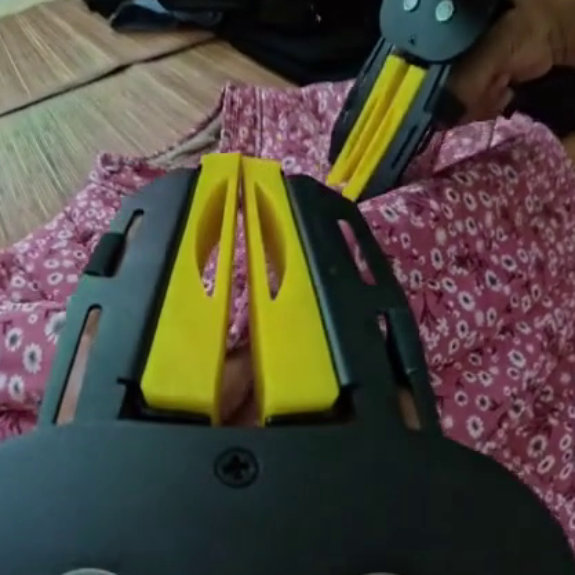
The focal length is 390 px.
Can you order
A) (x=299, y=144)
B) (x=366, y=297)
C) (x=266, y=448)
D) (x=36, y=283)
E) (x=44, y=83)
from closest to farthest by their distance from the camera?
(x=266, y=448) < (x=366, y=297) < (x=36, y=283) < (x=299, y=144) < (x=44, y=83)

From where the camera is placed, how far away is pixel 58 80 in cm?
51.1

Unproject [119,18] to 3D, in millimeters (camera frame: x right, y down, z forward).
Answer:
(-346, -540, 613)

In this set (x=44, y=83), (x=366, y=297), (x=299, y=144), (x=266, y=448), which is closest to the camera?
(x=266, y=448)

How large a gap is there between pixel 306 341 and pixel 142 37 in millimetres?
763

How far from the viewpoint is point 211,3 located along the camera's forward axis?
1.930 ft

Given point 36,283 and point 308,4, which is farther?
point 308,4

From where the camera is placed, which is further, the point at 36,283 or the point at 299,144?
the point at 299,144

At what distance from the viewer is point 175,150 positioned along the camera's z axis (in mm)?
413

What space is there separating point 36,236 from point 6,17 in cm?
98.9

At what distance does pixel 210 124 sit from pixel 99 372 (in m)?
0.422

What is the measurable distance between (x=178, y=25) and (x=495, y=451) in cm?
82.2

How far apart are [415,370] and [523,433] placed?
0.225 meters

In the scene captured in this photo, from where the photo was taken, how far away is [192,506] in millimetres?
52

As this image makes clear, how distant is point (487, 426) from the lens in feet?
0.776

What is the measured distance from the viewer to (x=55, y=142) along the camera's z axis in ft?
1.388

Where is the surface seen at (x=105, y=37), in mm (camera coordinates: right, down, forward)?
(-364, -483, 603)

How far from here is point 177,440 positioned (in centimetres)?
5.7

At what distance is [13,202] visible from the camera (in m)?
0.362

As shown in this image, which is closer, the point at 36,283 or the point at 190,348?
the point at 190,348

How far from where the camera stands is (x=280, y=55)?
0.560 meters

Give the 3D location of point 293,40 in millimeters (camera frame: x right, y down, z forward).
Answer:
(19, -416, 572)

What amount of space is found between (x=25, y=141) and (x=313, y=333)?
20.83 inches
